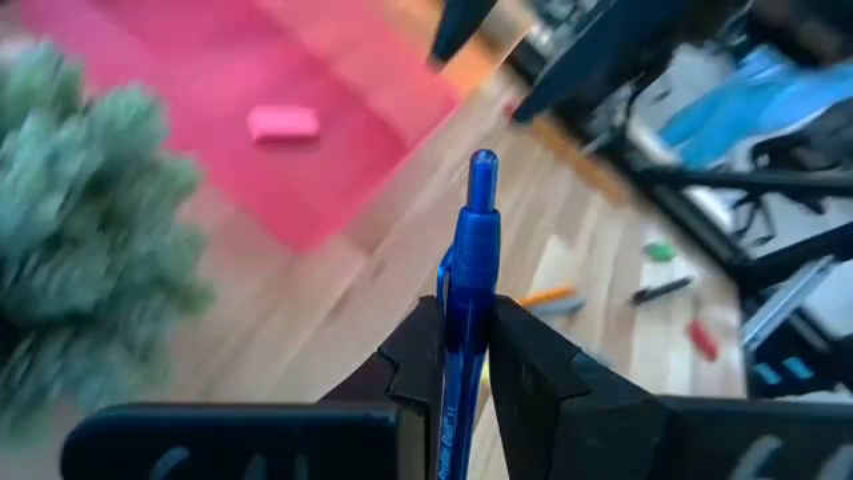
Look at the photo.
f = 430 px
Of the two sideways gaps around the plant, is the gap to the left border the larger one?
Answer:
No
Does moving the pink eraser to the image centre require increasing its x-coordinate?
Answer:
Yes
Suppose the wrist-camera picture is spun 180 degrees. Of the pink eraser or the plant, which ends up closer to the image's top?
Answer:
The plant
Treated as a south-up map, would the plant lie to the north of the pink eraser?
Answer:
Yes
